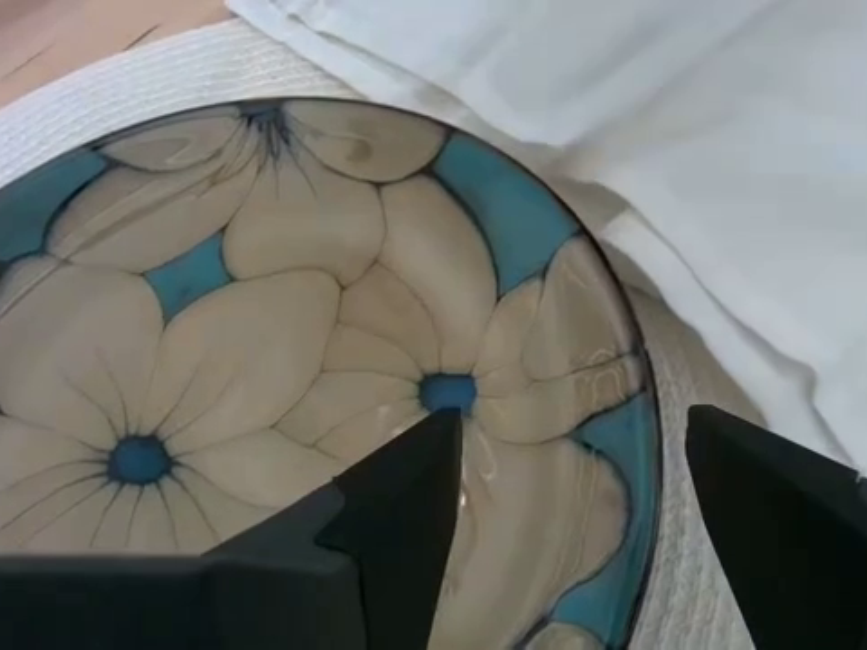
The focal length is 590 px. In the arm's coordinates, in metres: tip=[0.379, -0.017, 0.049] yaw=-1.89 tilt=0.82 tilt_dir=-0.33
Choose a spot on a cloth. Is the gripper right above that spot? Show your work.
Cloth: at (837, 143)
Going straight down, the gripper lands at: (564, 475)
Gap right in the image ≈ 0.102 m
Gap up in the image ≈ 0.119 m
Image right, in the arm's axes = (cos(yaw), sin(yaw)) = (cos(-1.89), sin(-1.89)) = (-0.314, -0.949)
Image up, in the arm's axes = (-sin(yaw), cos(yaw)) = (0.949, -0.314)
Move = gap right × image right + gap up × image up = 0.102 × (-0.314, -0.949) + 0.119 × (0.949, -0.314) = (0.081, -0.134) m
Goal = tip + move = (0.379, -0.017) + (0.081, -0.134) = (0.460, -0.151) m
Distance to move = √(0.081² + (-0.134)²) = 0.157 m
Lined up (within 0.02 m)? 0.157 ≥ 0.02, so no
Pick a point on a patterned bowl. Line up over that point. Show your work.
Patterned bowl: at (279, 273)
Going straight down, the gripper lands at: (564, 475)
Gap right in the image ≈ -0.084 m
Gap up in the image ≈ 0.063 m
Image right, in the arm's axes = (cos(yaw), sin(yaw)) = (cos(-1.89), sin(-1.89)) = (-0.314, -0.949)
Image up, in the arm's axes = (-sin(yaw), cos(yaw)) = (0.949, -0.314)
Move = gap right × image right + gap up × image up = -0.084 × (-0.314, -0.949) + 0.063 × (0.949, -0.314) = (0.086, 0.060) m
Goal = tip + move = (0.379, -0.017) + (0.086, 0.060) = (0.465, 0.043) m
Distance to move = √(0.086² + 0.060²) = 0.105 m
Already lined up (within 0.02 m)? 0.105 ≥ 0.02, so no
